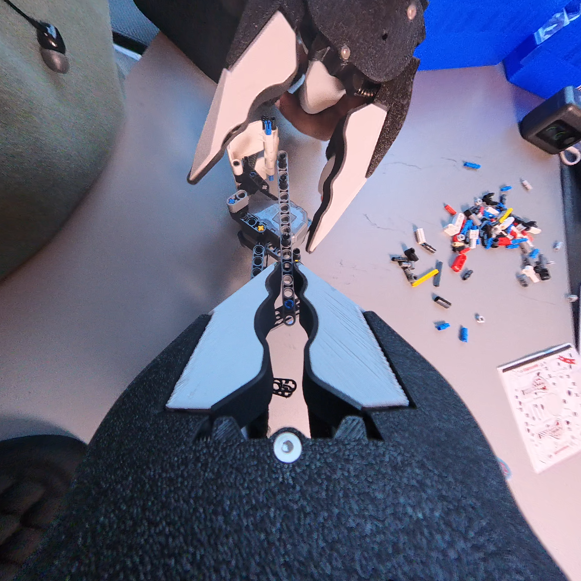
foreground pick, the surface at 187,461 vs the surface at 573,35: the surface at 187,461
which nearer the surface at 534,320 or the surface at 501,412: the surface at 501,412
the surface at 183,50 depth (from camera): 9.6 inches
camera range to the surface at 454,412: 2.5 inches
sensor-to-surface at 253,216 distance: 6.6 inches
